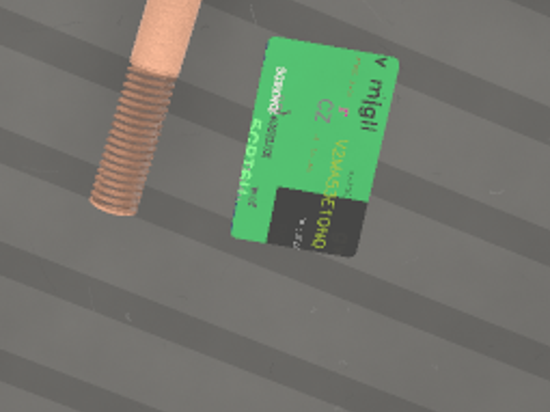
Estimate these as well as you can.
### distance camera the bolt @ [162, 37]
0.323m

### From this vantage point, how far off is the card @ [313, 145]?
0.373m

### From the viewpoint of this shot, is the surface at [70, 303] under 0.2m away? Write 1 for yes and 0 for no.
0

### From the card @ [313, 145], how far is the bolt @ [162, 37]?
0.084m

